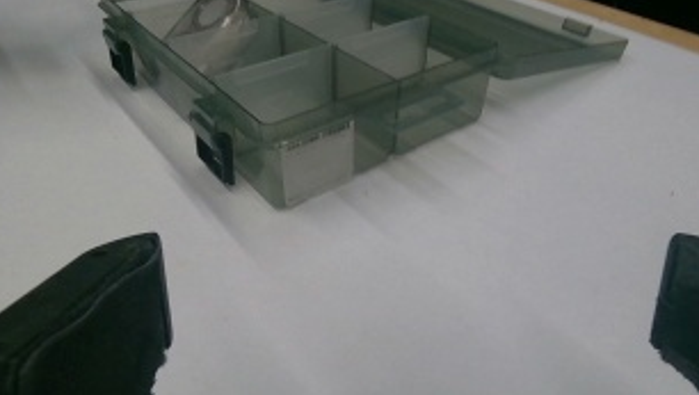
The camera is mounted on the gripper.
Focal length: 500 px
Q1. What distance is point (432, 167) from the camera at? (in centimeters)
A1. 23.3 cm

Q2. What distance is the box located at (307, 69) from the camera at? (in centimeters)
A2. 23.5 cm

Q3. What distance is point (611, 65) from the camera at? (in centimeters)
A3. 32.7 cm

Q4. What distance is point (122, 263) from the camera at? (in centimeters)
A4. 7.4 cm

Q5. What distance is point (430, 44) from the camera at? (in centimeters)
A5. 27.3 cm

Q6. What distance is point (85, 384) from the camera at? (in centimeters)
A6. 6.3 cm

